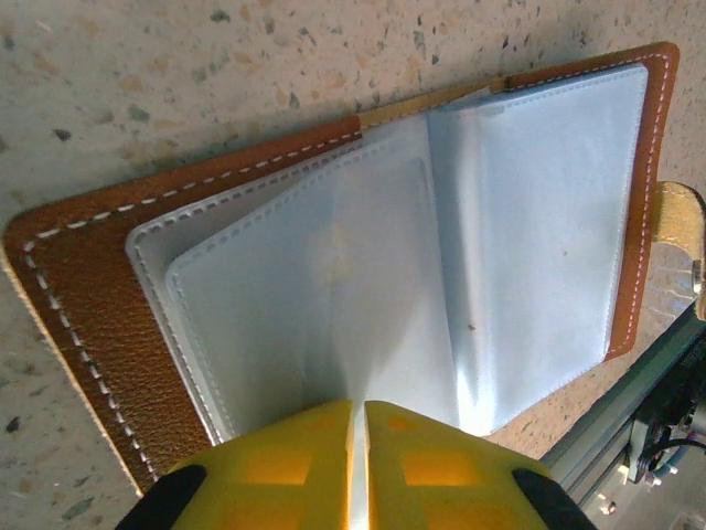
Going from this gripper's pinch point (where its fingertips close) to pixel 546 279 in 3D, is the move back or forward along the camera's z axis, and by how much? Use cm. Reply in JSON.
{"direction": "forward", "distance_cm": 2.3}

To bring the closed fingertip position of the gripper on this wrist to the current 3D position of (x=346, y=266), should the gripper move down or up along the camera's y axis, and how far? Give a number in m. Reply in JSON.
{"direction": "up", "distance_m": 0.034}

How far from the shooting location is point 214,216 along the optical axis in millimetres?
68

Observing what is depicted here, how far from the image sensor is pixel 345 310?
0.284 ft

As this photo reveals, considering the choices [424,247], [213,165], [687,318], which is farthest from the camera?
[687,318]

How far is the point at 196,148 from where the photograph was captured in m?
0.067

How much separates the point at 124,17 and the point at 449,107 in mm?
62

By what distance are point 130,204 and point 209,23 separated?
2.9cm

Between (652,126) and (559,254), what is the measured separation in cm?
4.5

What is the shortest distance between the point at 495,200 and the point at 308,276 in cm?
4.7

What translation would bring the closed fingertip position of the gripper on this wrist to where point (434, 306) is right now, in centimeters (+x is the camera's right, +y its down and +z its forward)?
(1.8, -2.4, 1.1)

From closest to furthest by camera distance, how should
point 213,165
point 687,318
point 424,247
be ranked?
point 213,165, point 424,247, point 687,318

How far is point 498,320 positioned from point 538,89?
0.055m

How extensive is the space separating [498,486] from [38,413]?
0.068 m

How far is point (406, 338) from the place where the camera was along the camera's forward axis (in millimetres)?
99

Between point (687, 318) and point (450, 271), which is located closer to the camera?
point (450, 271)

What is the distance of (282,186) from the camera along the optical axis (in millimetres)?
73

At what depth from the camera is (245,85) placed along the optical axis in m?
0.070

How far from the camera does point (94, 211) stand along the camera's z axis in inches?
2.33

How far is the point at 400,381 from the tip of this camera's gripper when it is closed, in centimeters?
1.5

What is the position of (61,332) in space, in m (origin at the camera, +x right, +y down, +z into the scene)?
(-0.042, 0.010, 0.061)

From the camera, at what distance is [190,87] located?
0.064m

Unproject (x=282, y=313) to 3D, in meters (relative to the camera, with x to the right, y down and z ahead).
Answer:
(-0.013, 0.009, 0.078)

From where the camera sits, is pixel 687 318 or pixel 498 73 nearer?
pixel 498 73

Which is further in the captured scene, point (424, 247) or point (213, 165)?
point (424, 247)

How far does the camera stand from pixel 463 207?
0.312ft

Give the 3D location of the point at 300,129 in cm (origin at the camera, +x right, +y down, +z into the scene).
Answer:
(-0.9, -2.4, 7.8)
